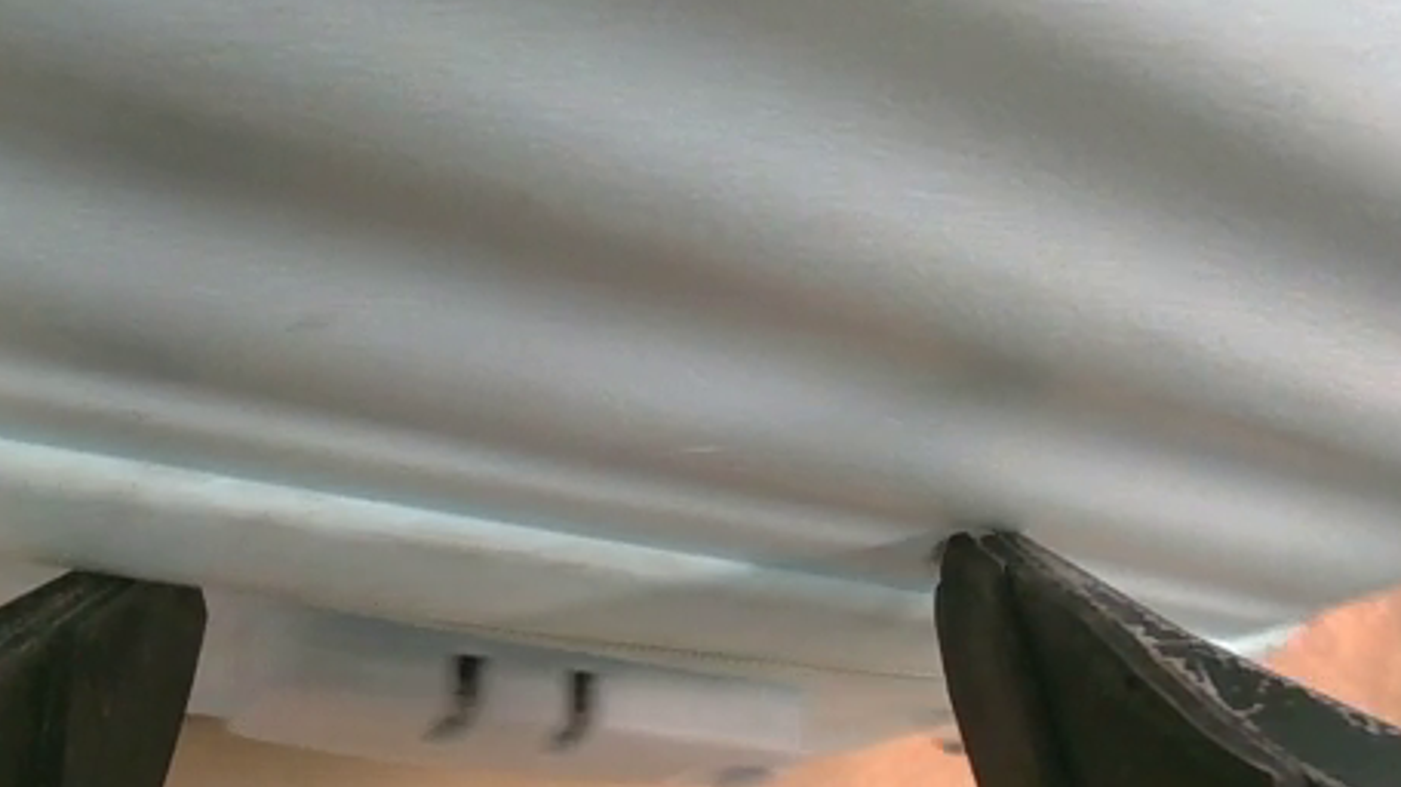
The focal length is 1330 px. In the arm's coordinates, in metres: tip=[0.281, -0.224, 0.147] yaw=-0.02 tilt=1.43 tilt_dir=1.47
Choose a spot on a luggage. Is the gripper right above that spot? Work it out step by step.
Luggage: pixel (551, 59)
Where the gripper would land: (574, 568)
Error right in the picture: about -0.037 m
Error up in the picture: about 0.002 m
Picture right, in the arm's axes = (cos(yaw), sin(yaw)) = (cos(-0.02), sin(-0.02)) = (1.000, -0.020)
Picture up, in the arm's axes = (-sin(yaw), cos(yaw)) = (0.020, 1.000)
Move = error right * picture right + error up * picture up = -0.037 * (1.000, -0.020) + 0.002 * (0.020, 1.000) = (-0.037, 0.003) m
New position = tip + move = (0.281, -0.224) + (-0.037, 0.003) = (0.244, -0.221) m
Length of the move = sqrt((-0.037)^2 + 0.003^2) = 0.037 m
Lined up (within 0.02 m)? 0.037 >= 0.02, so no
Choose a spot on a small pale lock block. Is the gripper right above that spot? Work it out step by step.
Small pale lock block: pixel (520, 693)
Where the gripper would land: (574, 568)
Error right in the picture: about 0.005 m, after correcting for the viewing angle (in raw pixels, the point is left of the landing spot)
Error up in the picture: about -0.007 m
Picture right, in the arm's axes = (cos(yaw), sin(yaw)) = (cos(-0.02), sin(-0.02)) = (1.000, -0.020)
Picture up, in the arm's axes = (-sin(yaw), cos(yaw)) = (0.020, 1.000)
Move = error right * picture right + error up * picture up = 0.005 * (1.000, -0.020) + (-0.007) * (0.020, 1.000) = (0.005, -0.007) m
New position = tip + move = (0.281, -0.224) + (0.005, -0.007) = (0.286, -0.231) m
Length of the move = sqrt(0.005^2 + (-0.007)^2) = 0.009 m
Lined up (within 0.02 m)? 0.009 < 0.02, so yes
